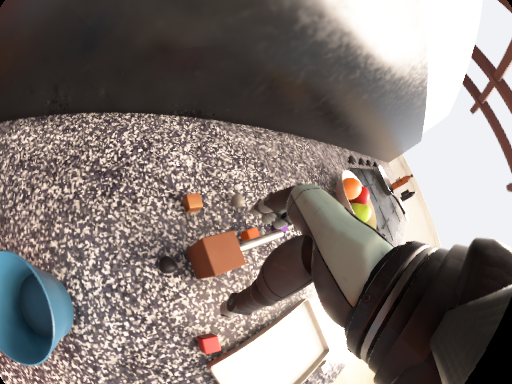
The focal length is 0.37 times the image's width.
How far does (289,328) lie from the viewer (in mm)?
298

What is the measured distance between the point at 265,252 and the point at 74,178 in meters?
0.37

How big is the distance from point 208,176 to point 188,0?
31.8 cm

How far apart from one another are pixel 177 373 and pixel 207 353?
6.1 centimetres

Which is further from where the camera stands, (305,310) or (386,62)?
(386,62)

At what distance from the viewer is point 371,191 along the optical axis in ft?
3.12

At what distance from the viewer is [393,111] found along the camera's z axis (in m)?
0.76

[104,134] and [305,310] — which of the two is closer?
[104,134]

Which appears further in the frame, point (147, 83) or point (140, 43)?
point (147, 83)

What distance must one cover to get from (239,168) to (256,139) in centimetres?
13.8

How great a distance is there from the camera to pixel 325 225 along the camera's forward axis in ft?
0.30

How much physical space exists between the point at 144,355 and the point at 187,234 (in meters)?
0.20

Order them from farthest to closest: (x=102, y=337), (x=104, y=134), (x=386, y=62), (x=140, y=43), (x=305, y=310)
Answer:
(x=386, y=62)
(x=305, y=310)
(x=104, y=134)
(x=140, y=43)
(x=102, y=337)

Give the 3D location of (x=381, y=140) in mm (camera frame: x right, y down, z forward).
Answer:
(924, -379, 1157)

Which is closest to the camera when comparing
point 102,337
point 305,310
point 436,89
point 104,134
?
point 102,337

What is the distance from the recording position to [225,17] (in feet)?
0.70

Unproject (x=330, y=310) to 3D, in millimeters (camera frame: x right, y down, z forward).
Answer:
(33, 52, 68)

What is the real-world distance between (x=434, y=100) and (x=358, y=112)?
1737 millimetres

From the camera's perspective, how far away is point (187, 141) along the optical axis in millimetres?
371

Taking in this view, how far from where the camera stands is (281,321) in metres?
0.30

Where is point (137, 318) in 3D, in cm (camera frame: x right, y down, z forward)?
(-15.8, 16.9, 17.9)

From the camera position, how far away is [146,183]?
0.28 metres

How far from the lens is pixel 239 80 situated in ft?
1.18
